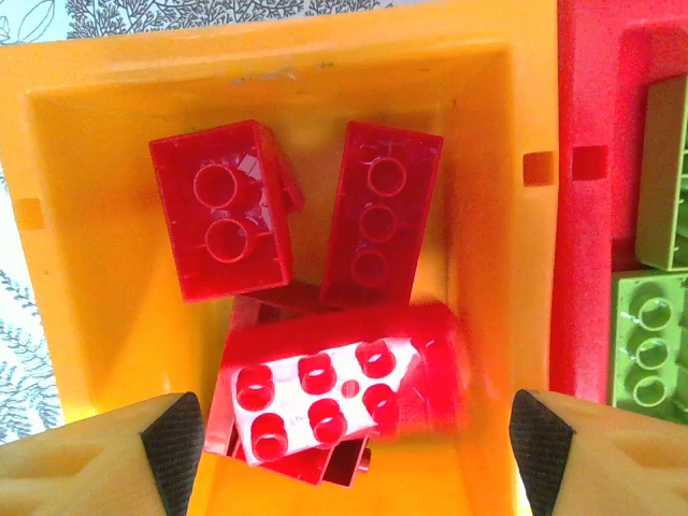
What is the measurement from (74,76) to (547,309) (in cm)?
11.3

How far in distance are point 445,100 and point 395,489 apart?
0.146 metres

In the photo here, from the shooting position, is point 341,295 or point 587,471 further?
point 341,295

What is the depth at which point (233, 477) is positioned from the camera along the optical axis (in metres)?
0.166

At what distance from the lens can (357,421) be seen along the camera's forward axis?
0.397ft

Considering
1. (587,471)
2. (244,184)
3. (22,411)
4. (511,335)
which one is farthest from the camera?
(22,411)

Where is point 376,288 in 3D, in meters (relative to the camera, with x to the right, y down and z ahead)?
(0.010, 0.010, 0.146)

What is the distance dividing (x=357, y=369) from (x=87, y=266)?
0.075 metres

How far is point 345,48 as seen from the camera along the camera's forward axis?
83mm

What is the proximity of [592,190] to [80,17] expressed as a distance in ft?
0.606

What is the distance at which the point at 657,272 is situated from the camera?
0.512 ft

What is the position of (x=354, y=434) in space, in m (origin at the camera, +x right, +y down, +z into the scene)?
(0.002, 0.052, 0.122)

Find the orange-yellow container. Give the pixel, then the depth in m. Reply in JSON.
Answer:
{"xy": [86, 269], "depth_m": 0.102}

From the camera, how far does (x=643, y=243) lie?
154 mm

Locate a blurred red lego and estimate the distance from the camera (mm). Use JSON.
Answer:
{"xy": [344, 392], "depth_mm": 120}

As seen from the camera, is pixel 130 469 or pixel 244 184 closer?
pixel 130 469

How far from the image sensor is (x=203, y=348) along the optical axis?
0.523 feet

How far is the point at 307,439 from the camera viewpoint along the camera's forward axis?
0.121 meters

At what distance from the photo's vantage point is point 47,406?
19.2 centimetres
